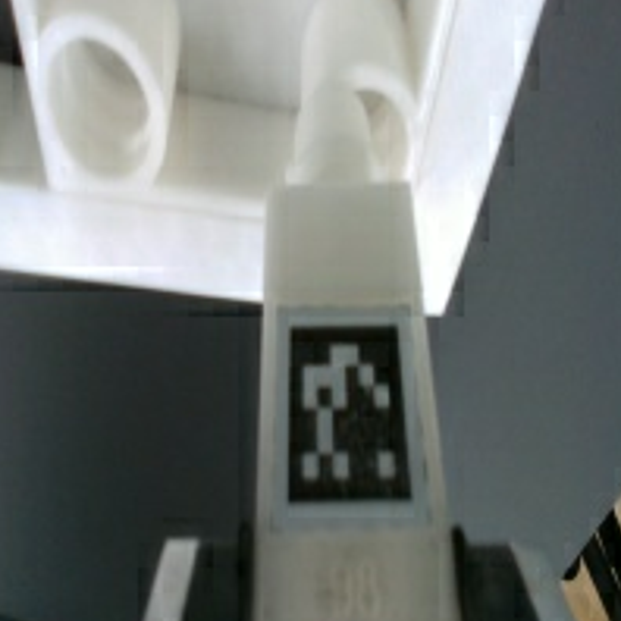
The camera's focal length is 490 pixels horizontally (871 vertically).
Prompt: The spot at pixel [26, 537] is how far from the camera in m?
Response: 0.291 m

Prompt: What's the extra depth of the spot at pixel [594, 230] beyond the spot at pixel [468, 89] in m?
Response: 0.065 m

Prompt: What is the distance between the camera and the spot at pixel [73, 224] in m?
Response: 0.147 m

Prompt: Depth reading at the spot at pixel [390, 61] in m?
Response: 0.129 m

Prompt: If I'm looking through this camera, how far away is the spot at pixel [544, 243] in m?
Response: 0.194 m

